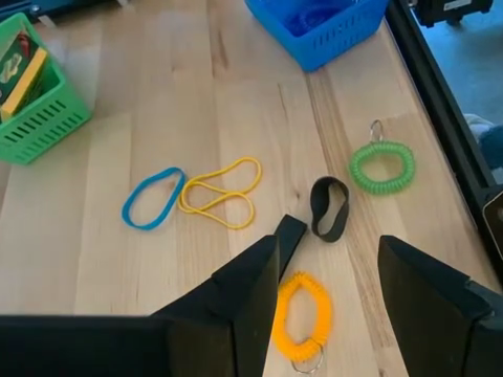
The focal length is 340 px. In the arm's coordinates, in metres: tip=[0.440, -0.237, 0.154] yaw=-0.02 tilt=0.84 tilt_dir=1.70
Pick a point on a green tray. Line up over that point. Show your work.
Green tray: pixel (55, 115)
Going straight down, the gripper lands at: (345, 315)
Offset right in the image: about -0.275 m
Offset up in the image: about 0.190 m
Image right, in the arm's axes = (cos(yaw), sin(yaw)) = (cos(-0.02), sin(-0.02)) = (1.000, -0.020)
Image up, in the arm's axes = (-sin(yaw), cos(yaw)) = (0.020, 1.000)
Move = offset right * image right + offset up * image up = -0.275 * (1.000, -0.020) + 0.190 * (0.020, 1.000) = (-0.271, 0.196) m
Goal = tip + move = (0.440, -0.237) + (-0.271, 0.196) = (0.169, -0.041) m
Distance to move = sqrt((-0.271)^2 + 0.196^2) = 0.334 m
Already lined up (within 0.02 m)? 0.334 >= 0.02, so no
